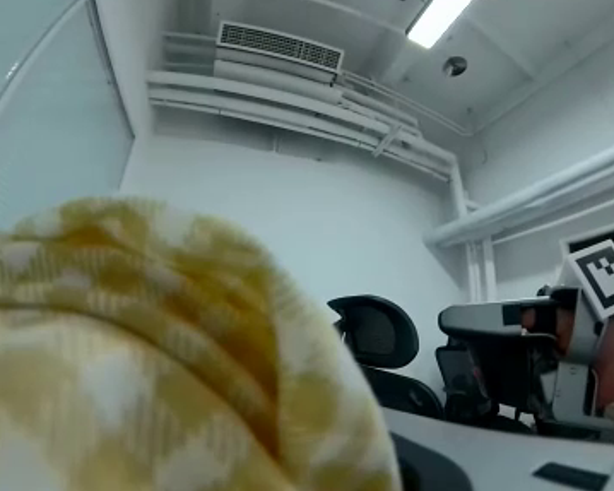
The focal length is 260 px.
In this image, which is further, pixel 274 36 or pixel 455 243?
pixel 455 243

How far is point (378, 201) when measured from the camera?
257.9cm

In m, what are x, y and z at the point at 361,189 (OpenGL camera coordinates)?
(0.541, 0.560, -2.547)

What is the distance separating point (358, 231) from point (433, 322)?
116.7cm

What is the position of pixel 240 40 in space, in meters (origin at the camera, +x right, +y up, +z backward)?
(-0.423, 1.421, -1.519)

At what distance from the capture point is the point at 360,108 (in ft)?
6.882

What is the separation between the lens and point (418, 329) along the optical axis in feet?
7.446

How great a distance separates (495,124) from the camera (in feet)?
7.637

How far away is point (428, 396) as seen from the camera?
1.331ft

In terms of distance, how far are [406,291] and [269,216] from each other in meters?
1.426

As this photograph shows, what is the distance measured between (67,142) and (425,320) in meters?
2.894

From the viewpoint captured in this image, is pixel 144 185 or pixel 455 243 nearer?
pixel 144 185

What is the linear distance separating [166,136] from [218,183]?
2.202ft

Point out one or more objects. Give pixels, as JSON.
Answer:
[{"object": "yellow cloth", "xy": [79, 455]}]

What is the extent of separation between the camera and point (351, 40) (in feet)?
6.617

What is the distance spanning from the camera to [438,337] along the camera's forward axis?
7.665 feet

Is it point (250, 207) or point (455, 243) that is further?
point (455, 243)

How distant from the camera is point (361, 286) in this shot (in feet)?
7.150
